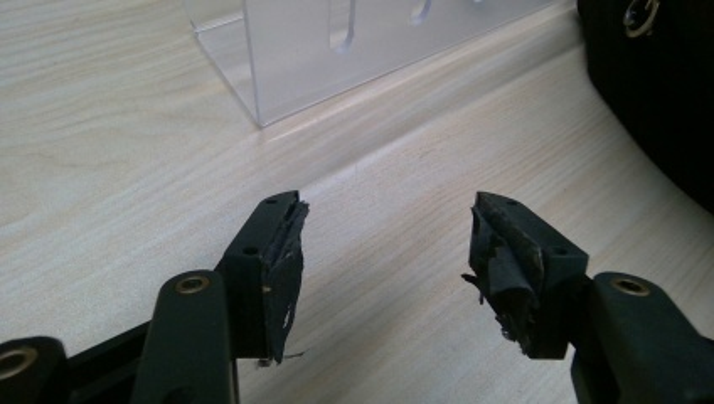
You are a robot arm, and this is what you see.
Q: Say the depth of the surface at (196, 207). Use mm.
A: I'd estimate 141mm.
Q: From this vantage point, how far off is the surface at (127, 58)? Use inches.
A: Somewhere near 6.6in.
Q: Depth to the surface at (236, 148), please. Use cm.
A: I'd estimate 15.6cm.
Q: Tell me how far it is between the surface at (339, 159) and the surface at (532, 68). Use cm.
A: My estimate is 13.2cm.
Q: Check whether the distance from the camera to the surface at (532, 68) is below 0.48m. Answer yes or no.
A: Yes.
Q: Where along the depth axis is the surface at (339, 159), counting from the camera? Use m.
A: Maybe 0.161m.
